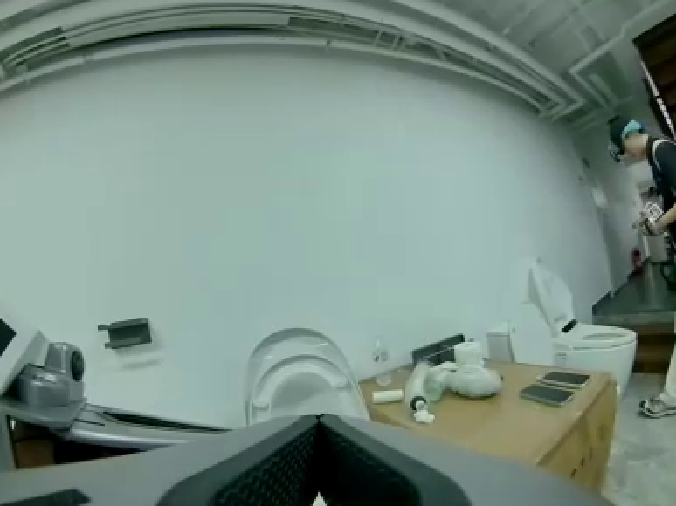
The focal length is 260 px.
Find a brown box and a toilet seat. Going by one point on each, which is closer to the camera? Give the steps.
Brown box: pixel (512, 417), depth ≈ 54.6 cm
Toilet seat: pixel (285, 358), depth ≈ 79.2 cm
Comparison: 54.6 < 79.2
Closer: brown box
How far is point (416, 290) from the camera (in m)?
1.27
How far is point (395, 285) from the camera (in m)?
1.24
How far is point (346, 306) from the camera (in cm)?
114.7
